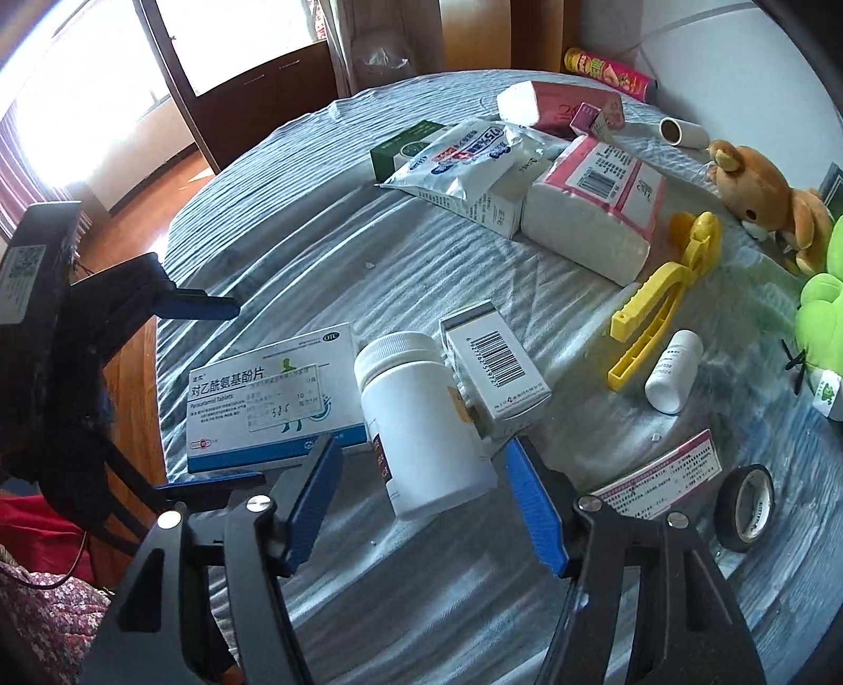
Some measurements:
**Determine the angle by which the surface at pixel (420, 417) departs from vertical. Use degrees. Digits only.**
87

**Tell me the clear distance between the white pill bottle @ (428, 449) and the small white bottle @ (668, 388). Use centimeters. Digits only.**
10

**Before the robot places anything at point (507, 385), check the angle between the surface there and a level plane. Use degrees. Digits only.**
4

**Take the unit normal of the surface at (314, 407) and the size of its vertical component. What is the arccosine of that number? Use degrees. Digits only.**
1

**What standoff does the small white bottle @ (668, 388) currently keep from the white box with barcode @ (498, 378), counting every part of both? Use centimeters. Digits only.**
7

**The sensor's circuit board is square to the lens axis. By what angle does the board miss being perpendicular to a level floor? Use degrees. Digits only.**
61

